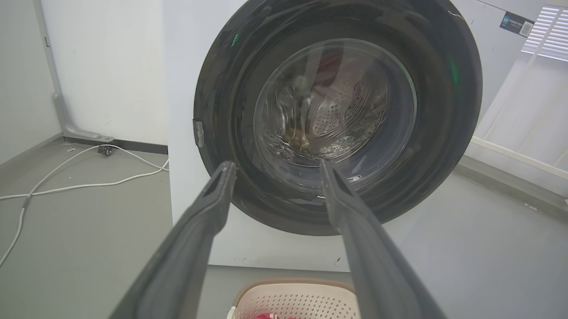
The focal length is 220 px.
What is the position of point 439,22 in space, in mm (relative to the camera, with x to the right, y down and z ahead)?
(223, -188, 302)

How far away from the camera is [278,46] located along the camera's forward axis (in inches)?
13.18

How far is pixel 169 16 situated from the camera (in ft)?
1.038

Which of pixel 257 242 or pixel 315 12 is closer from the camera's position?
pixel 315 12

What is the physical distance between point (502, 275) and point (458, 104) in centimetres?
85.9

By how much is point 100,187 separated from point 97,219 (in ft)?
0.617

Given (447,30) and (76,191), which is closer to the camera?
(447,30)

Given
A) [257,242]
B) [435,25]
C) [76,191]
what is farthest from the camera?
[76,191]

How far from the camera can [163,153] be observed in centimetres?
110.8

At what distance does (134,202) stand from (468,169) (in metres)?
1.944

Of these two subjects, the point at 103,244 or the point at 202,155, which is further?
the point at 103,244

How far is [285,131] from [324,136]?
0.286ft

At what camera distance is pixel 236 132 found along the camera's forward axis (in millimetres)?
394

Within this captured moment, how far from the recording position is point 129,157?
1049 mm

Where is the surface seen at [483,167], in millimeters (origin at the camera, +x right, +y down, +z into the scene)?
(1396, 105, 1473)

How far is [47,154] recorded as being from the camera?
3.080 ft

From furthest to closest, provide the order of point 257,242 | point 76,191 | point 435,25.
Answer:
point 76,191 > point 257,242 > point 435,25

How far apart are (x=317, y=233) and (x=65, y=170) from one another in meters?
1.076

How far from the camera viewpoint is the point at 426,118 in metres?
0.392

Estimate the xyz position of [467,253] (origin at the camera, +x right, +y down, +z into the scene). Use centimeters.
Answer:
(74.0, 40.7, 84.2)

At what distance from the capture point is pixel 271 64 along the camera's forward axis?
350mm

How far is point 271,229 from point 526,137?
1.778 meters

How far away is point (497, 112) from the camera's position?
135.7 cm
